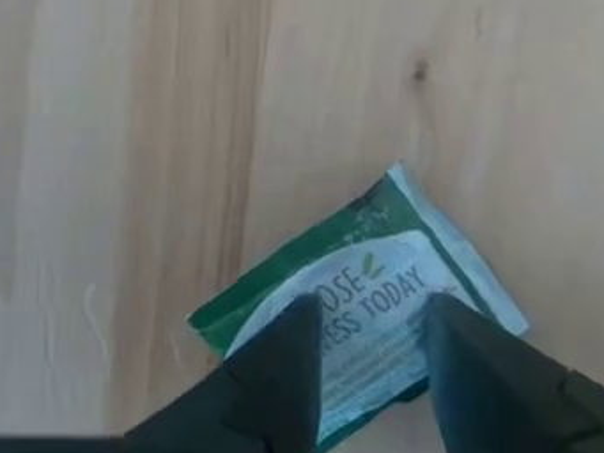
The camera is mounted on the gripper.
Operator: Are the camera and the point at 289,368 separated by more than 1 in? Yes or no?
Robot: yes
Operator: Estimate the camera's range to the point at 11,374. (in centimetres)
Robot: approx. 10.8 cm
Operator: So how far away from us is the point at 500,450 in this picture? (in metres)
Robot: approx. 0.071 m
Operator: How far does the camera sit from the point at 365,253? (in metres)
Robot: approx. 0.095 m
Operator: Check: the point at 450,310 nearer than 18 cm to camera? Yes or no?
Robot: yes
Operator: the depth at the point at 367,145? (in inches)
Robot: approx. 3.9 in
